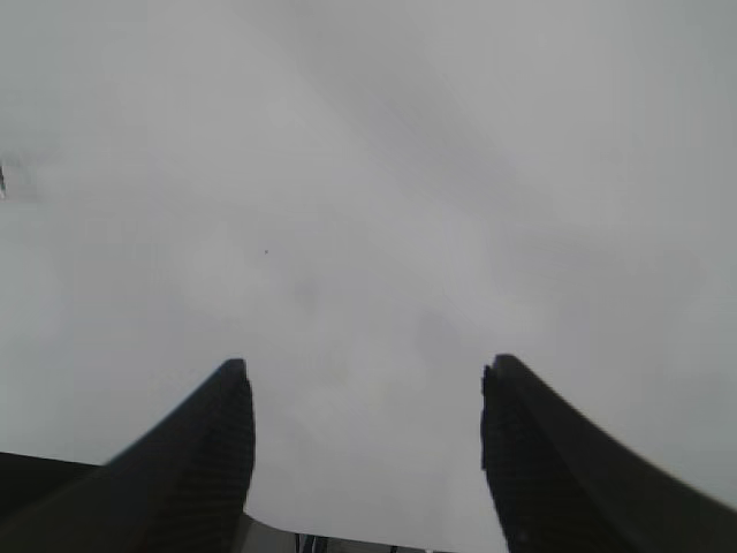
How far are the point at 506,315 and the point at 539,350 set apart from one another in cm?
2.4

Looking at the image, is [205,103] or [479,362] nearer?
[205,103]

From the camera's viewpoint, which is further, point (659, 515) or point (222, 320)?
point (222, 320)

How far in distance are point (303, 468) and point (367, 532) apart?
5.0 cm

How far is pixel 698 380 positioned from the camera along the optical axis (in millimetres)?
269

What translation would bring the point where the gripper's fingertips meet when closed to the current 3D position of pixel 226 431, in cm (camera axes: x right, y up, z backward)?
(-2.3, -0.4, 2.5)

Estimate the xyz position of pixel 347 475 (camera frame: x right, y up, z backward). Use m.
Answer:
(-0.012, -0.112, -0.288)

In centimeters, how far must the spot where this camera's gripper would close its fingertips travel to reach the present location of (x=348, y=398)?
16.2

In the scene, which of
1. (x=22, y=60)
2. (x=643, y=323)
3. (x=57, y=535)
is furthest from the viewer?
(x=643, y=323)

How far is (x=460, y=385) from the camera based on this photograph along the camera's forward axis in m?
0.27

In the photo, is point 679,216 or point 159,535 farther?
point 679,216

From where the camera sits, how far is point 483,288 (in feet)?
0.85

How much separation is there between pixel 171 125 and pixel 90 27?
0.161 ft

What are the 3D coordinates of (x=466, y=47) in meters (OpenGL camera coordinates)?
(0.039, 0.085, -0.234)

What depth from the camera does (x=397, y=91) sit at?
0.783 ft

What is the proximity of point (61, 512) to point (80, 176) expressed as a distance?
8.48 inches

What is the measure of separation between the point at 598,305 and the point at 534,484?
0.19 metres

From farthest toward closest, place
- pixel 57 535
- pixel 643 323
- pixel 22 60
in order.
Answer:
pixel 643 323 > pixel 22 60 > pixel 57 535

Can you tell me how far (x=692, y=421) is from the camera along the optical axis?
10.82 inches

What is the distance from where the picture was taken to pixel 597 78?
235mm

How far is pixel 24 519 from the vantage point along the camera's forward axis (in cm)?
6.6

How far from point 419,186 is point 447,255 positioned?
34 mm

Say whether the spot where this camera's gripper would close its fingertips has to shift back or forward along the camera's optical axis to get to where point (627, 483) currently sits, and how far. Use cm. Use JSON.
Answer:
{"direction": "back", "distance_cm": 4.8}

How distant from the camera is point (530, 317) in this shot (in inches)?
10.37

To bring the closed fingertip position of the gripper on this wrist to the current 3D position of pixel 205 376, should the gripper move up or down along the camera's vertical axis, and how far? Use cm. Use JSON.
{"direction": "down", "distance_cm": 3.3}

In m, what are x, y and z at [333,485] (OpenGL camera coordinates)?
(-0.019, -0.118, -0.290)

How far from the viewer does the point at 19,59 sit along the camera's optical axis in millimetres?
238
